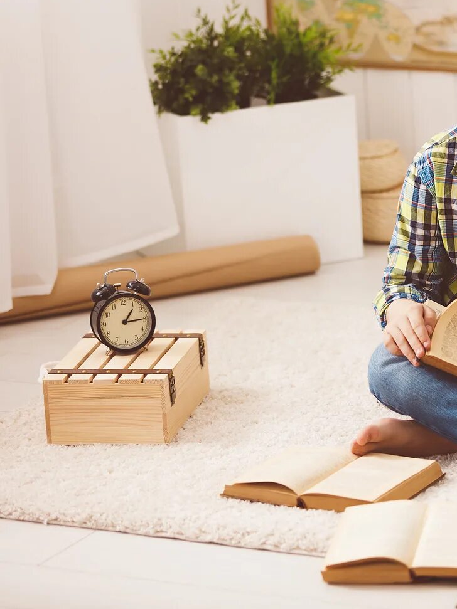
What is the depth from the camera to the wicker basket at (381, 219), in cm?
430.9
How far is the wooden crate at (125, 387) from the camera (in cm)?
313.6
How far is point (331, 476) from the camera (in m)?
2.943
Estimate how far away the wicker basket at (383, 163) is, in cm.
430.2
